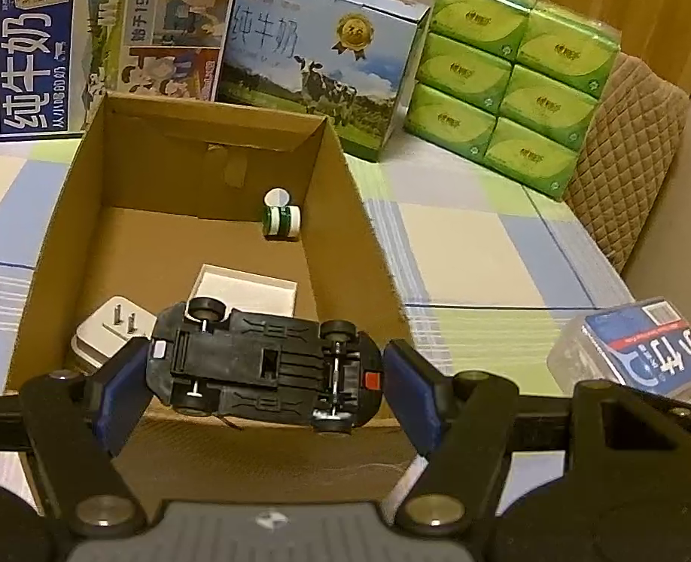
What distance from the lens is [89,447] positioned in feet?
0.241

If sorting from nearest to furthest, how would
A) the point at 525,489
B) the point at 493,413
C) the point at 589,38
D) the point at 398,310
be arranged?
the point at 493,413 → the point at 398,310 → the point at 525,489 → the point at 589,38

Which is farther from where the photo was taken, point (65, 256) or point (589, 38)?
point (589, 38)

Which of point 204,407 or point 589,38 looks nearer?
point 204,407

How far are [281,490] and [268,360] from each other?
187mm

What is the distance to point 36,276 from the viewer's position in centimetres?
27.1

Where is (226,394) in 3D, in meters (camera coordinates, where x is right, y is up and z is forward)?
(-0.027, -0.027, 0.129)

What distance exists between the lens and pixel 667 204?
111.5cm

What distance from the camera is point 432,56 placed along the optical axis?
0.752 metres

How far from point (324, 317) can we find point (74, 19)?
1.324ft

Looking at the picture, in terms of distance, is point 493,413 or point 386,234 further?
point 386,234

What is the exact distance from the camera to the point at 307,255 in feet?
1.783

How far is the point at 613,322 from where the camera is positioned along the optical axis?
22.7cm

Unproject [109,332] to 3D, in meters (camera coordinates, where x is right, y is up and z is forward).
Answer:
(-0.168, -0.040, 0.380)

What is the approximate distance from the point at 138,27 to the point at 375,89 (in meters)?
0.298

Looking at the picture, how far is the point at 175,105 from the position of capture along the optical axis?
18.39 inches

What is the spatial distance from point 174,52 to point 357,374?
0.562 metres

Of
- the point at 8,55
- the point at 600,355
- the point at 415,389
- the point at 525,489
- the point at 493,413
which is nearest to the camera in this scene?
the point at 493,413

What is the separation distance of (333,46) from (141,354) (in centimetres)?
60.6

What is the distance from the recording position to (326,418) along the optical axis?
0.134m

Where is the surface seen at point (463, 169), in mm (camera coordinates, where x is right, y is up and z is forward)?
(173, 158, 793)

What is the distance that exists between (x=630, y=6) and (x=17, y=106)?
1003 mm

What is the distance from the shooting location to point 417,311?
0.544 meters
